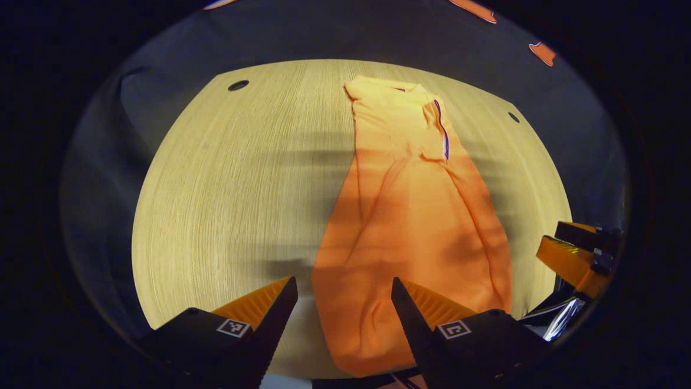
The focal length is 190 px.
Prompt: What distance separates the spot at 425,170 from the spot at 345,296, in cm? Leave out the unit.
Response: 22.1

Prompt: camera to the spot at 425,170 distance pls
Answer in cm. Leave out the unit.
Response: 26.1

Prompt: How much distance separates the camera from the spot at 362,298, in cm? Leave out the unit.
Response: 18.2

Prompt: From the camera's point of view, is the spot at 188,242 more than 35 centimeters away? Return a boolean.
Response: false

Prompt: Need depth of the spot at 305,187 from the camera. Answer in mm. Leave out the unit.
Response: 247

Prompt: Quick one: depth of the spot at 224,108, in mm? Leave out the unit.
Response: 322

